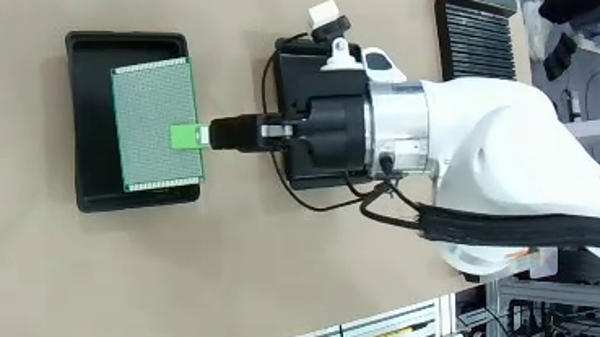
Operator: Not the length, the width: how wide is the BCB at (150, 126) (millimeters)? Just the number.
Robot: 77
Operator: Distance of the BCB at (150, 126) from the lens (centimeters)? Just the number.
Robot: 55.5
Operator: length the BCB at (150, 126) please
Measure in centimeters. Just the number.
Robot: 12.1
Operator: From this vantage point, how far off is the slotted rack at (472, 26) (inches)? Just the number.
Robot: 34.9
